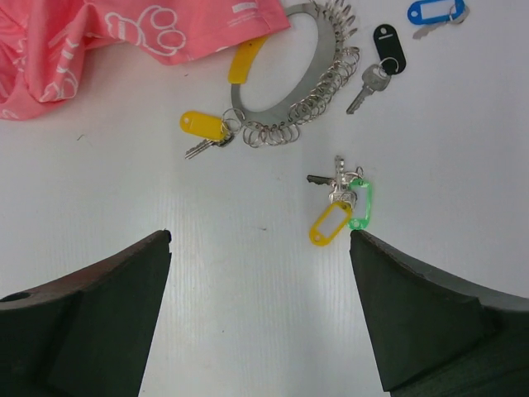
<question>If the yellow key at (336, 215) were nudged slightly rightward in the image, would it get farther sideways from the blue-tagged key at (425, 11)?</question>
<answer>No</answer>
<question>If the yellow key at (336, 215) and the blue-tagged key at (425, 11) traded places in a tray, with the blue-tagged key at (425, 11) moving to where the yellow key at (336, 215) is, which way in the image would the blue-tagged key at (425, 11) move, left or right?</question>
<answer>Left</answer>
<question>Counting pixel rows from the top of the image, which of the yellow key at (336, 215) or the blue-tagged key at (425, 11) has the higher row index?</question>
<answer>The yellow key</answer>
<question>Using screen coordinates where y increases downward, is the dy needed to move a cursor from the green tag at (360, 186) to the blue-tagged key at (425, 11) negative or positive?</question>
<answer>Negative</answer>
